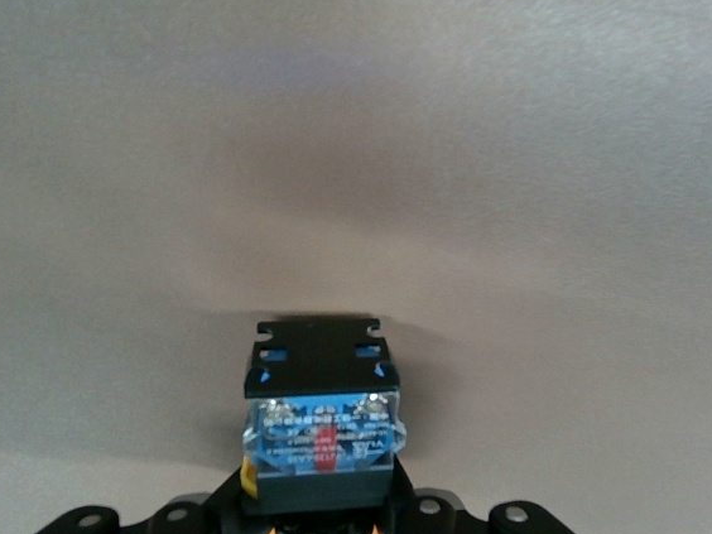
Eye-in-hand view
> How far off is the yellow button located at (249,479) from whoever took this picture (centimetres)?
11.4
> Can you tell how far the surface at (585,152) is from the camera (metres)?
0.111
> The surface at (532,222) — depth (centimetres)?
11.9
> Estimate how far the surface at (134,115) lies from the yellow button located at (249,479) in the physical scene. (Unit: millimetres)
86
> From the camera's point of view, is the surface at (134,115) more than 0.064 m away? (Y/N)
Y.
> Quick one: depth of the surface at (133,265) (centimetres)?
12.1
